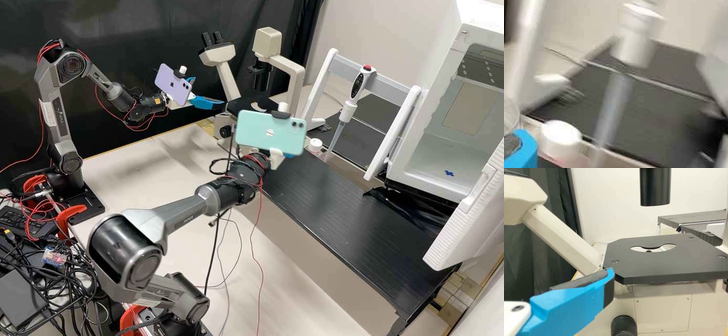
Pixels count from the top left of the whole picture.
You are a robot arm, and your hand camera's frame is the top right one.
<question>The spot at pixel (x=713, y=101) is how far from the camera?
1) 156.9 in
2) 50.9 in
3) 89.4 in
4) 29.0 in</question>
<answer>4)</answer>
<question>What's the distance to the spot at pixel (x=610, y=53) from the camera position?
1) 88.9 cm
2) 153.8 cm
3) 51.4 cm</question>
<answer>1)</answer>
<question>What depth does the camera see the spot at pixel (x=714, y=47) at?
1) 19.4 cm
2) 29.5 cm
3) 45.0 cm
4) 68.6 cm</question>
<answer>4)</answer>
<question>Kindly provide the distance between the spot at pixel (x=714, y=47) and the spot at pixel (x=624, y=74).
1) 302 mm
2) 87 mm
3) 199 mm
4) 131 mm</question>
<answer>1)</answer>
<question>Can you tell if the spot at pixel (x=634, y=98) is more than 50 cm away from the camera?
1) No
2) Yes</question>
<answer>2)</answer>
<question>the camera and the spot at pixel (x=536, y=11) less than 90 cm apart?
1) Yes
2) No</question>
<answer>1)</answer>
